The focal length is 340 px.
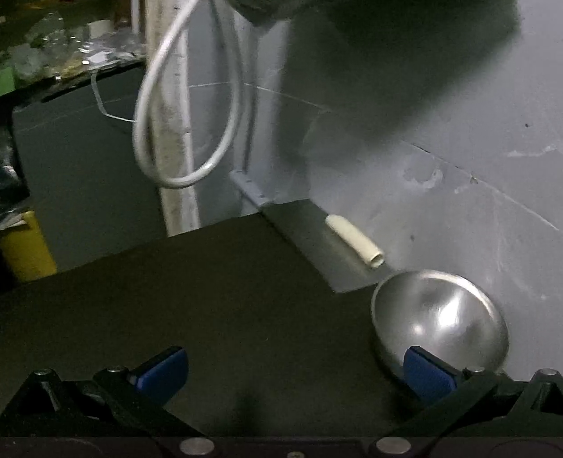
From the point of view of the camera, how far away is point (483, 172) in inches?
9.06

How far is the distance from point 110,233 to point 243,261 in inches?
31.10

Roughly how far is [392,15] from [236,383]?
35.1 centimetres

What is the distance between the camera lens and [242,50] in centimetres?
51.5

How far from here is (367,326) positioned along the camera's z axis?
0.29m

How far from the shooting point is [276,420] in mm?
211

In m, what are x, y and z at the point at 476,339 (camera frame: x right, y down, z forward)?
(0.164, 0.089, 0.233)

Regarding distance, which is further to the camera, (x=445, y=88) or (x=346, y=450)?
(x=445, y=88)

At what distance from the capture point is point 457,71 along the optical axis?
224mm

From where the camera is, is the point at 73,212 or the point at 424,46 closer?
the point at 424,46

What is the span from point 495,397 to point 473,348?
0.636ft

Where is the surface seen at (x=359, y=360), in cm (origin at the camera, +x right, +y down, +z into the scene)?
(6.5, 10.9, 25.6)

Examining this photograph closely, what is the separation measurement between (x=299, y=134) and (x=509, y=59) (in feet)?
0.98

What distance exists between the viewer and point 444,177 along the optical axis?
0.871 ft

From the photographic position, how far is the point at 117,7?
1.23 metres

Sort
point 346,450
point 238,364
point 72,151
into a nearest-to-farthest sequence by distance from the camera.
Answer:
point 346,450
point 238,364
point 72,151

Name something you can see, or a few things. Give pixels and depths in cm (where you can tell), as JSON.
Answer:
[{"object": "dark tabletop", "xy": [203, 301], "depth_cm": 30.7}, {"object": "cream tube", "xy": [355, 240], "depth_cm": 36.7}, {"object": "steel bowl", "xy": [440, 319], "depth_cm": 25.8}, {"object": "yellow container", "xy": [26, 247], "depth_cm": 118.6}, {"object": "cluttered shelf", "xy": [46, 50]}]

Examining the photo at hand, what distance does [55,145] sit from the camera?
74.1 cm
